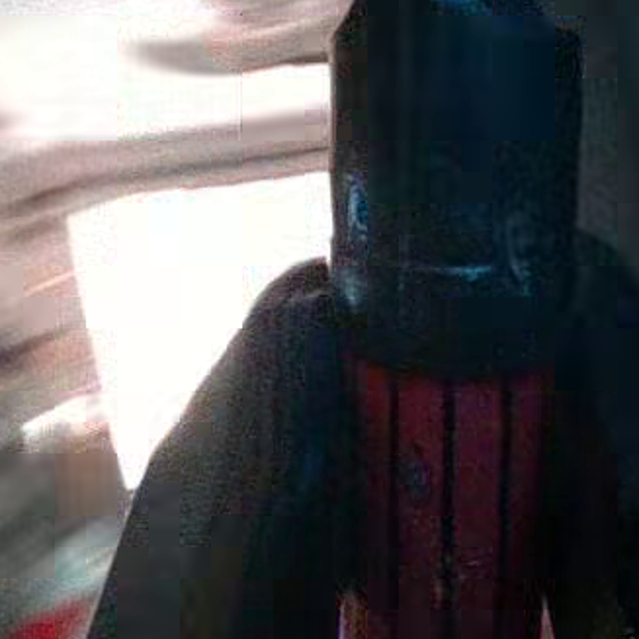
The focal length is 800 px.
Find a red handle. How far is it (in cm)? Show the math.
Position in the image: (442, 604)
Edge pixels: (358, 532), (538, 539)
Size in pixels = √((538 - 358)² + (539 - 532)²) = 180 px
Actual size ≈ 1.7 cm
Distance from the camera = focal length · actual size / size in pixels = 800 · 1.7 / 180 = 7.6 cm
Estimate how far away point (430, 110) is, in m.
0.066
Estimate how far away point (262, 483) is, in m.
0.063
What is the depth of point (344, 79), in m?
0.072
